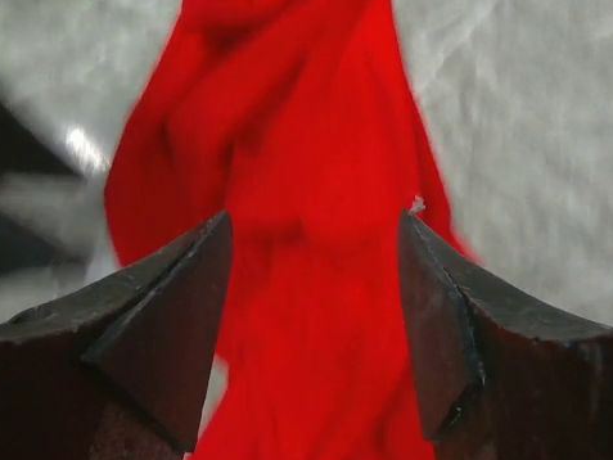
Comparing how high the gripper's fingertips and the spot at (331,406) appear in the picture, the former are higher.
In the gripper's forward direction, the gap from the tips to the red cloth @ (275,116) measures 15.4 centimetres.
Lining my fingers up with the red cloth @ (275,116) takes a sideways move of 3.2 centimetres to the left.
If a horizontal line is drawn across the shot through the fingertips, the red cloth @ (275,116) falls above it.
